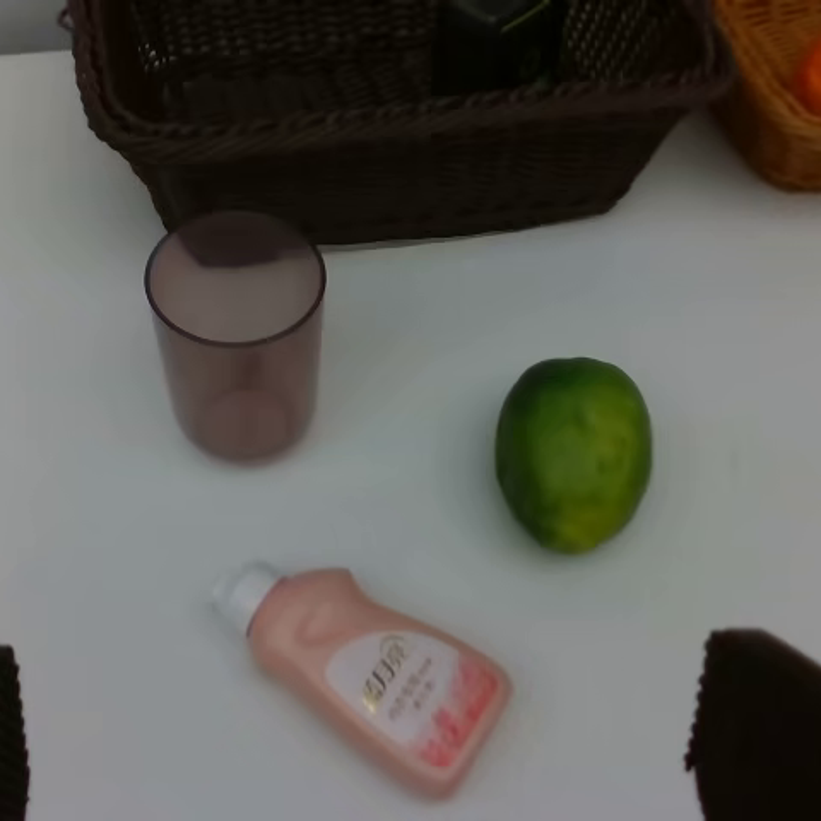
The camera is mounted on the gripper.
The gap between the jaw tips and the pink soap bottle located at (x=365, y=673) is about 0.264 meters.
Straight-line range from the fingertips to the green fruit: 0.298 meters.
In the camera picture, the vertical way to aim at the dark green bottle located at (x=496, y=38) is up.
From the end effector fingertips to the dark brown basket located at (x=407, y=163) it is 0.382 meters.
